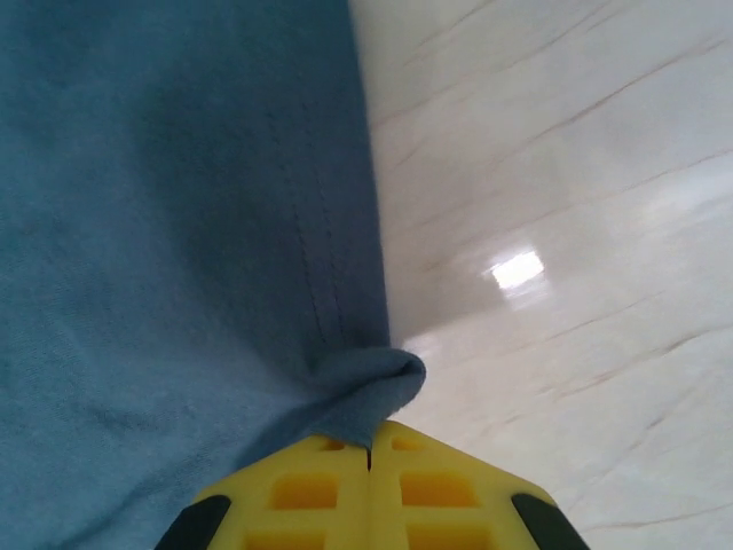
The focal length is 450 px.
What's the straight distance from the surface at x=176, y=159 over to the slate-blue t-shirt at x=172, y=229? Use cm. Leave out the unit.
1.5
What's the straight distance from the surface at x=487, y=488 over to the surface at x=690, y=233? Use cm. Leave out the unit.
7.7
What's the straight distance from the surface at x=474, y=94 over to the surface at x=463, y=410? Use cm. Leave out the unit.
7.9
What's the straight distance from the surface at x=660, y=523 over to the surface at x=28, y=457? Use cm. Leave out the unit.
18.9
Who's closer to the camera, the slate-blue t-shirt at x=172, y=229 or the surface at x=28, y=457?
slate-blue t-shirt at x=172, y=229
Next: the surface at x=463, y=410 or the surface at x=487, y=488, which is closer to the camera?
surface at x=487, y=488
